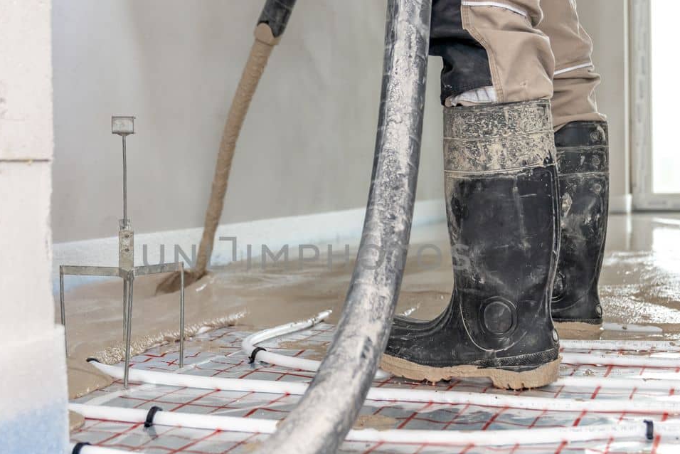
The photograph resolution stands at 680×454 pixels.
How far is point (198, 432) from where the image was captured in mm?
1215

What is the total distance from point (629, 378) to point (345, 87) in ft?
11.1

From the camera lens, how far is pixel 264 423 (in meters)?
1.20

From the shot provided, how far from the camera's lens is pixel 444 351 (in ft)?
4.84

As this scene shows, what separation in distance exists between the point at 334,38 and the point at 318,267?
1.62 meters

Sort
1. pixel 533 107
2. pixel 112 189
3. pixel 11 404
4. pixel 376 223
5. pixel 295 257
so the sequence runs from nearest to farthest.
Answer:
pixel 11 404, pixel 376 223, pixel 533 107, pixel 112 189, pixel 295 257

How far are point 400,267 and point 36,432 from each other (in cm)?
47

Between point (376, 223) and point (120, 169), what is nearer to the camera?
point (376, 223)

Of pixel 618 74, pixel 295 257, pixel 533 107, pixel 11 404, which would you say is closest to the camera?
pixel 11 404

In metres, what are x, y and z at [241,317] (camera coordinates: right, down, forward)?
(-0.22, 0.20, 2.11)

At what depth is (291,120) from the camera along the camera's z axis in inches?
161

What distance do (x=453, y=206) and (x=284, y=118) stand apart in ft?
8.55

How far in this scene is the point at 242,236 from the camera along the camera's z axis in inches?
146

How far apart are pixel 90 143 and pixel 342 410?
6.71ft

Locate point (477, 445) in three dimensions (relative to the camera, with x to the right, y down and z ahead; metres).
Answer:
(0.17, 0.27, 1.15)

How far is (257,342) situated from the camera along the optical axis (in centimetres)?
178

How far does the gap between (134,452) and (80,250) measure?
178cm

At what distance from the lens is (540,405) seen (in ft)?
4.28

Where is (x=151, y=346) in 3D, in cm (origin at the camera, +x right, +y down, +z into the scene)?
(-37, 23, 181)

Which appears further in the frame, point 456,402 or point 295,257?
point 295,257

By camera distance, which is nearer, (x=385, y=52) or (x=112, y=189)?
(x=385, y=52)

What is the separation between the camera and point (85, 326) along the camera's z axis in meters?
1.98

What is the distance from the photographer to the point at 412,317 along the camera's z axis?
2.15m
